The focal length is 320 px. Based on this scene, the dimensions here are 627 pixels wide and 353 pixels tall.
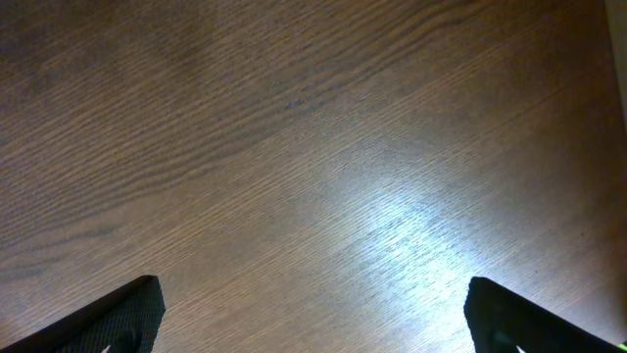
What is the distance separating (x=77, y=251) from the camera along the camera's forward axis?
0.20 meters

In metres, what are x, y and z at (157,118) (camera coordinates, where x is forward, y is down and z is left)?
(0.192, -0.035, 0.093)

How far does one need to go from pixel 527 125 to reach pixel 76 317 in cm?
28.8

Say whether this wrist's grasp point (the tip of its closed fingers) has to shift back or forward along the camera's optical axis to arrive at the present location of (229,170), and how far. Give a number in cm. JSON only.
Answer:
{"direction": "forward", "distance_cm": 11.4}

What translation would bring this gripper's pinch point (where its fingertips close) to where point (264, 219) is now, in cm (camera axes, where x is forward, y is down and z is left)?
(12.8, -0.4, 3.2)

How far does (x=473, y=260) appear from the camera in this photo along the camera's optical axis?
0.882ft

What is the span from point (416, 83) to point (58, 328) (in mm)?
219

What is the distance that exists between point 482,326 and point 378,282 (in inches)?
6.95

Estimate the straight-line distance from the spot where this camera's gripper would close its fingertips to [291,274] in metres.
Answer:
0.15

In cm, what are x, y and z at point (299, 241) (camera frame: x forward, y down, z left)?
(23.3, 4.8, 0.8)

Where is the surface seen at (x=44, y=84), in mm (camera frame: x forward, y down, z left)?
(176, -50, 149)

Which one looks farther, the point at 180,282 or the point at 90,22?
the point at 180,282

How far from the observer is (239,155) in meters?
0.21

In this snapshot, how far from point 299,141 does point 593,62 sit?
23.3cm

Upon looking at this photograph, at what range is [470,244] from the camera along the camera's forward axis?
26.4cm

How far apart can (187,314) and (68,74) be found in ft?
0.57

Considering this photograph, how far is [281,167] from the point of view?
0.705 feet

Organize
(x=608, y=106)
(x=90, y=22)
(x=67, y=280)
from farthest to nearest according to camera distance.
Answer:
1. (x=608, y=106)
2. (x=67, y=280)
3. (x=90, y=22)

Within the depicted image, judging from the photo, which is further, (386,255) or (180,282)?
(386,255)

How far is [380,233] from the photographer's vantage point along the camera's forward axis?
0.800ft

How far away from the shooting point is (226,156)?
0.676 ft

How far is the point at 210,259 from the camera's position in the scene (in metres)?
0.22

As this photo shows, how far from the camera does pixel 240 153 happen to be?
0.21 metres

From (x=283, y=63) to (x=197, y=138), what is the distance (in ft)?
0.23

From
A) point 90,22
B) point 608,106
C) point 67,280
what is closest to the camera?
point 90,22

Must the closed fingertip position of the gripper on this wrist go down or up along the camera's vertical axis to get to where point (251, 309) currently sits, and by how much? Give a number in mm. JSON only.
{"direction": "down", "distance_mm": 67}
